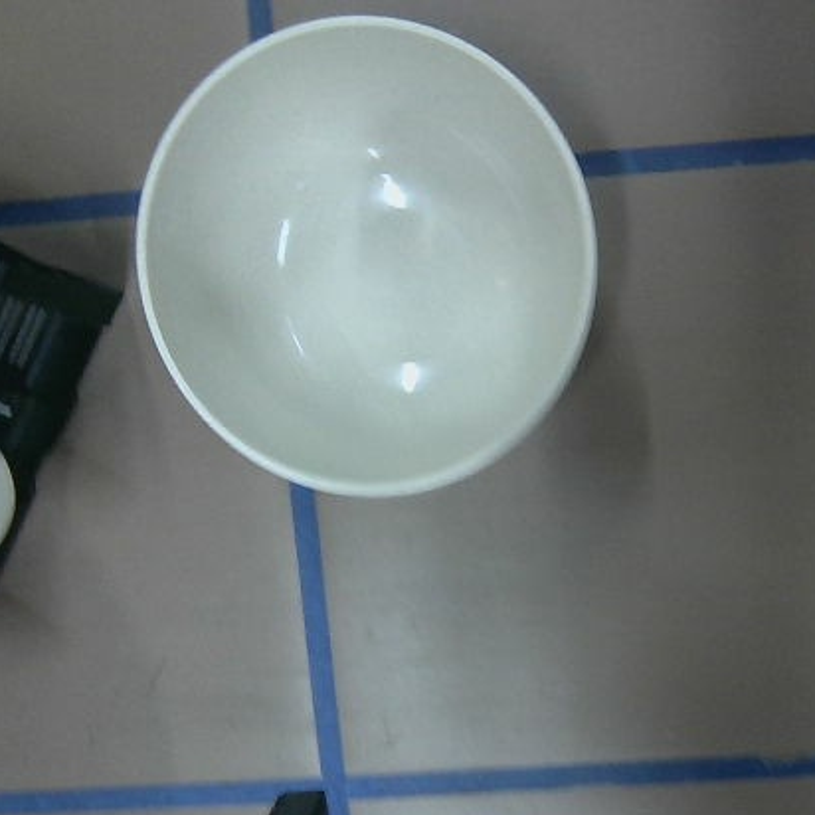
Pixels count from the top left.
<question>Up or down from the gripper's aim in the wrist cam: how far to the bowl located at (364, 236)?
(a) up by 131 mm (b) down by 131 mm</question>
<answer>(a) up by 131 mm</answer>
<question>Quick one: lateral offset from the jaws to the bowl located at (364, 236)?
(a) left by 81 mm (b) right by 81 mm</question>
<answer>(a) left by 81 mm</answer>
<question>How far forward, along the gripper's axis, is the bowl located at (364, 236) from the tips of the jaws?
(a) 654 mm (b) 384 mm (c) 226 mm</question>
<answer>(c) 226 mm</answer>
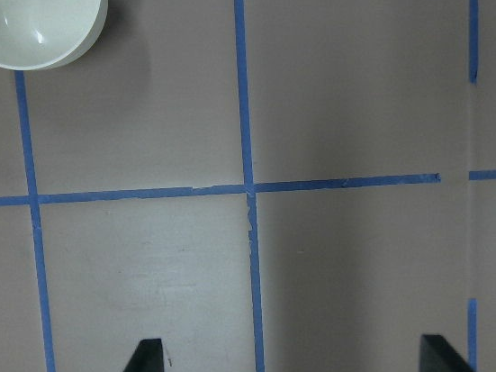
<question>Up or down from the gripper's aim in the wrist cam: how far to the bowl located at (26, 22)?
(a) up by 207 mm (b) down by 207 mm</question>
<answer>(a) up by 207 mm</answer>
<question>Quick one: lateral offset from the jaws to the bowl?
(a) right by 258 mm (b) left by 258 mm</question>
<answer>(b) left by 258 mm</answer>
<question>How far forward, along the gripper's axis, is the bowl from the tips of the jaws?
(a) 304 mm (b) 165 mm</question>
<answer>(a) 304 mm</answer>
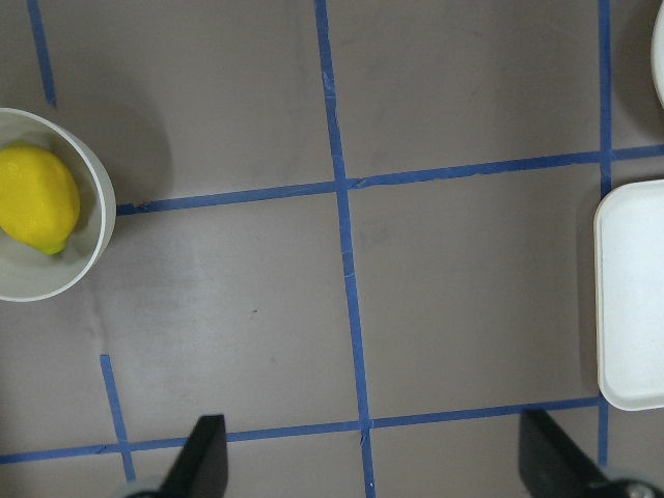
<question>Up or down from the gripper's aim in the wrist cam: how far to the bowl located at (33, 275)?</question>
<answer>up by 6 mm</answer>
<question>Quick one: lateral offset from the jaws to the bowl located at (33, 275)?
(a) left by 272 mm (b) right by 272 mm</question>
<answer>(a) left by 272 mm</answer>
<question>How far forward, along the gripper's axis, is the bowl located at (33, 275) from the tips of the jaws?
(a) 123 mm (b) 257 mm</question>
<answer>(b) 257 mm</answer>
